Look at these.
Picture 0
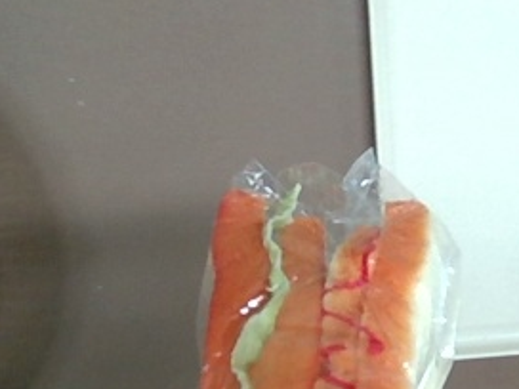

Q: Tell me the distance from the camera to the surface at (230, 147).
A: approx. 463 mm
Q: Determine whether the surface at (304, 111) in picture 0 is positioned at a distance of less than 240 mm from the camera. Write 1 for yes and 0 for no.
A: 0
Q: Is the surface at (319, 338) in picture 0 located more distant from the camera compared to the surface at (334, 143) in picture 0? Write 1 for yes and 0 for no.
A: 0
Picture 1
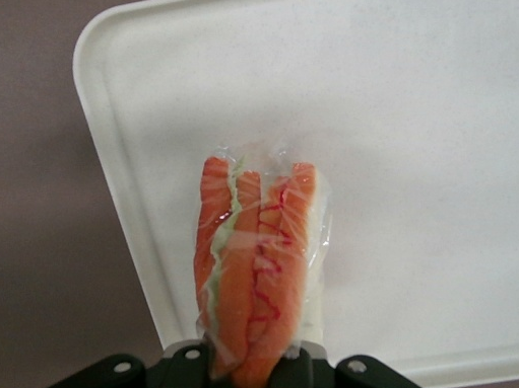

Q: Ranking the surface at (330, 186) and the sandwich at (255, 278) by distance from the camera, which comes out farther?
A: the surface at (330, 186)
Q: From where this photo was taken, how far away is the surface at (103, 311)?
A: approx. 270 mm
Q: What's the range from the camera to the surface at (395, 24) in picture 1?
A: approx. 202 mm
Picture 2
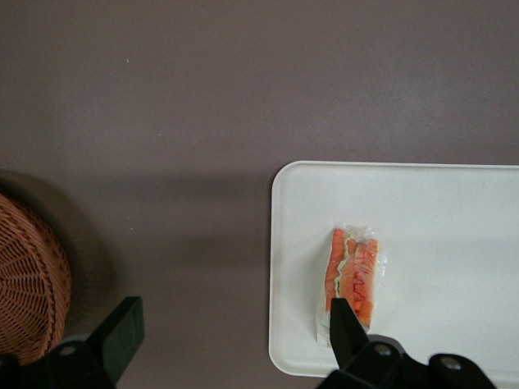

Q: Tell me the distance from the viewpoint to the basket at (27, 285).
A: approx. 401 mm
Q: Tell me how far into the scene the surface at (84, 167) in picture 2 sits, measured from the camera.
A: approx. 388 mm
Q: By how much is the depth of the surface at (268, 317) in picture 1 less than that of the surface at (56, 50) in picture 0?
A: 347 mm
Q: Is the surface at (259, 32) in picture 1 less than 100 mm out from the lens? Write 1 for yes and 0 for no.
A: 0
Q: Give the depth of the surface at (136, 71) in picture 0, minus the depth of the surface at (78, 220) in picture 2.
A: 62 mm
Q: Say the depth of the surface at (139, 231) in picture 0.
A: approx. 476 mm
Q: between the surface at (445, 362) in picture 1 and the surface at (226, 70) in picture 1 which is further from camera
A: the surface at (445, 362) in picture 1
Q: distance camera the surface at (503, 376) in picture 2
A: approx. 374 mm
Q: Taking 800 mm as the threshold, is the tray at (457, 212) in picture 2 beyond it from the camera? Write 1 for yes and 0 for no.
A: 0
